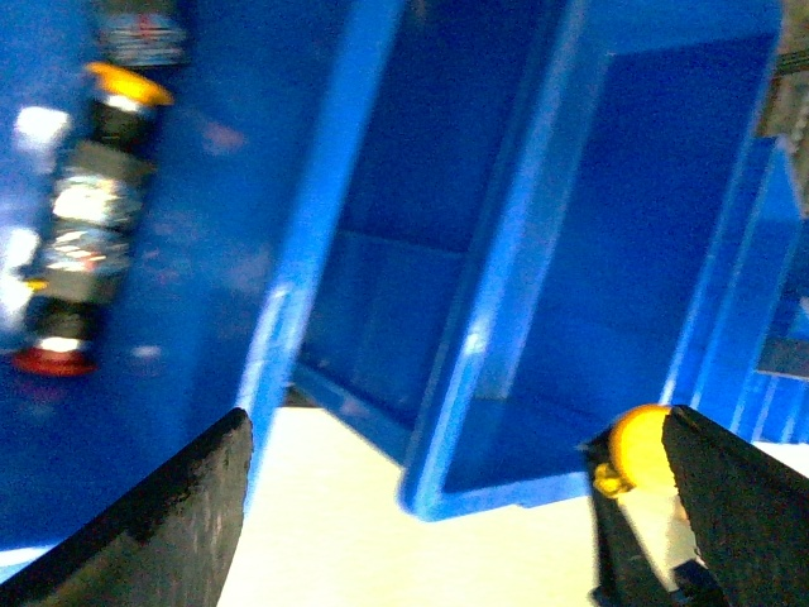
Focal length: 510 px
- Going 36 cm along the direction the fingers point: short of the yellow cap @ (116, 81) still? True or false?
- False.
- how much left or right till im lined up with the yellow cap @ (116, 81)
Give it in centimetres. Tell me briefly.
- 14.9 cm left or so.
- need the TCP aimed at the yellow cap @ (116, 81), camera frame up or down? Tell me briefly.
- Up in the wrist-cam view.
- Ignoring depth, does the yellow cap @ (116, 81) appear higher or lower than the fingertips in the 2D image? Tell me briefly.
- The yellow cap @ (116, 81) is higher in the 2D image.
